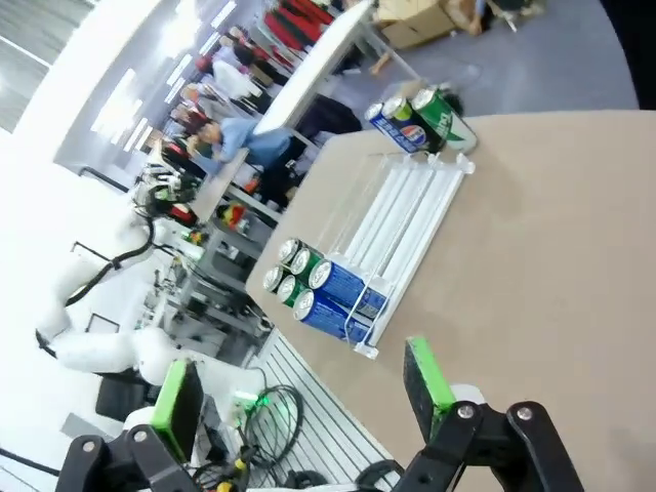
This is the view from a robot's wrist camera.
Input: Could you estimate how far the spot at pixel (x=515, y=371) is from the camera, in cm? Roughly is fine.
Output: I'd estimate 39 centimeters.
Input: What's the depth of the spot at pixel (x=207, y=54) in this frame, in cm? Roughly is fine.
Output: Approximately 454 centimeters.
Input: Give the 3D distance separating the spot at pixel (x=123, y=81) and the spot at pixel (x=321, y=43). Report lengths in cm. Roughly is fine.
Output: It comes to 316 centimeters.
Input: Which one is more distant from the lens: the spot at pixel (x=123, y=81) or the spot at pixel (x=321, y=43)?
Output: Probably the spot at pixel (x=123, y=81).
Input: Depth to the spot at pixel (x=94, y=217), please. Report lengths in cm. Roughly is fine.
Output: I'd say 366 centimeters.
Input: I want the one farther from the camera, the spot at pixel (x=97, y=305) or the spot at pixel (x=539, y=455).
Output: It's the spot at pixel (x=97, y=305).
